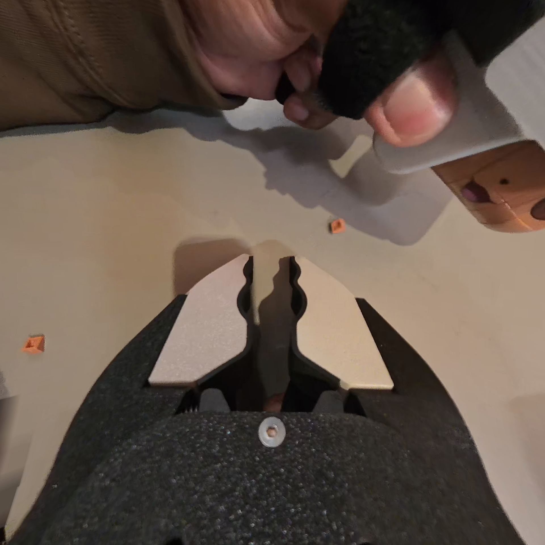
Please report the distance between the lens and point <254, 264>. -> 148 millimetres.
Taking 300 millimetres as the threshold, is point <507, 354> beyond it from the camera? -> Nope.
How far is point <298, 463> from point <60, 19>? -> 182 millimetres.
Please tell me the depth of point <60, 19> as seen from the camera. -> 97 millimetres.
